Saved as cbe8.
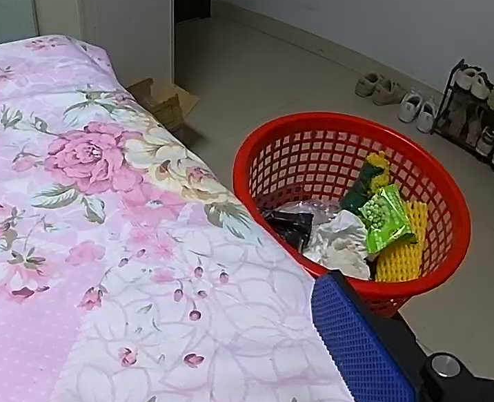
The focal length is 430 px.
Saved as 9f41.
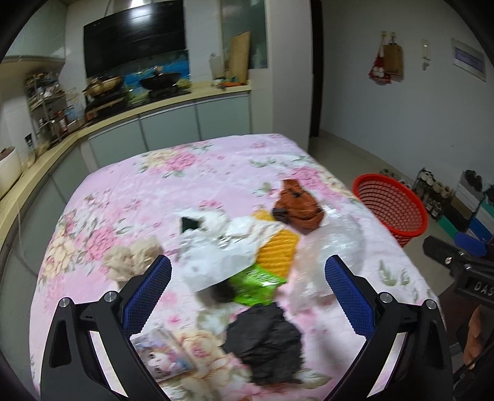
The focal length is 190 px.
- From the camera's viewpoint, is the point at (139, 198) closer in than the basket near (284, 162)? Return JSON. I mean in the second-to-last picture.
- {"estimate": true}
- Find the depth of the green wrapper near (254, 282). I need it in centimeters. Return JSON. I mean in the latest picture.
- {"estimate_cm": 18.0}
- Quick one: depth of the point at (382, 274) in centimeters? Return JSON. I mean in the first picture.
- {"estimate_cm": 37.3}
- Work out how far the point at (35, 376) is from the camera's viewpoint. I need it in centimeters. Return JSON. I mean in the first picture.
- {"estimate_cm": 17.6}
